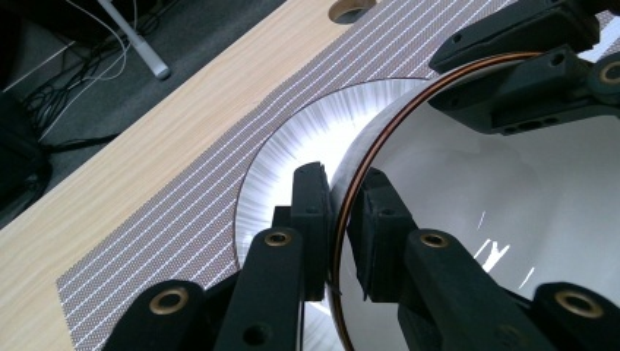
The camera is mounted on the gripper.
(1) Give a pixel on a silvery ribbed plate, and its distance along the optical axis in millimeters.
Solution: (293, 146), 229 mm
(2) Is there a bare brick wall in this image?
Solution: Nope.
